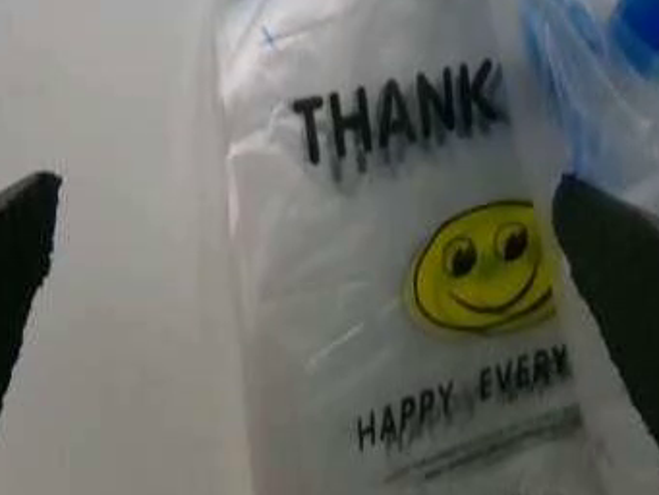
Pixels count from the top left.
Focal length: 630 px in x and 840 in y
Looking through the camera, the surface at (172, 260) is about 0.39 m away.
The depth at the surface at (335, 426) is 0.38 m.
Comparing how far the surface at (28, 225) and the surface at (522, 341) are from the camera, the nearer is the surface at (28, 225).
